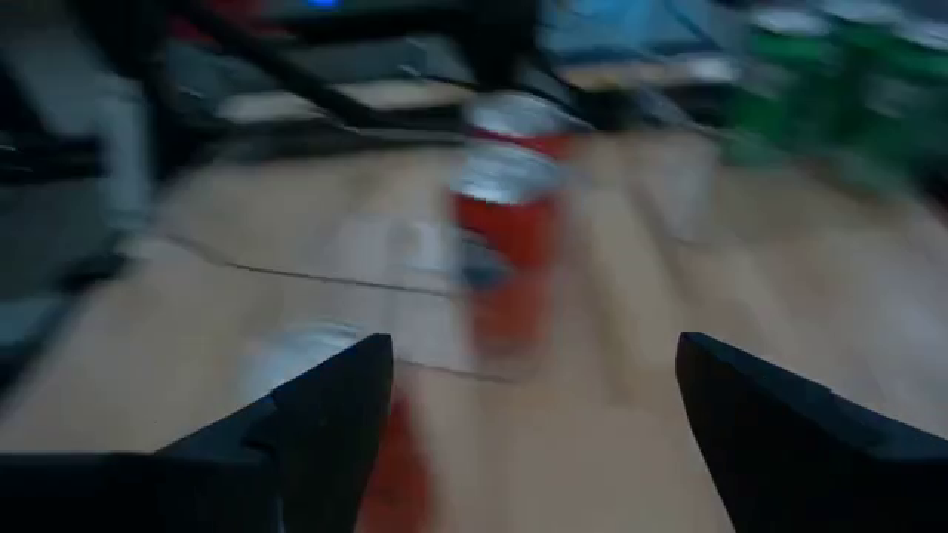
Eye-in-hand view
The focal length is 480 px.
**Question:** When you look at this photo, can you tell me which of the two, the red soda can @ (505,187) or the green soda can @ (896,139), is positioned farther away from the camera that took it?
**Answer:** When the red soda can @ (505,187) and the green soda can @ (896,139) are compared by camera distance, the farther is the green soda can.

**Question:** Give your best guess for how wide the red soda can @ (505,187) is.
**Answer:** Edge to edge, the red soda can @ (505,187) spans 51 mm.

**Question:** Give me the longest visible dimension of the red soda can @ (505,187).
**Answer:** The object referred to as the red soda can @ (505,187) is roughly 130 mm long.

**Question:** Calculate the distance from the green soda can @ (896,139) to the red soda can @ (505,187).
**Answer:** The distance separating the green soda can @ (896,139) and the red soda can @ (505,187) is roughly 343 mm.

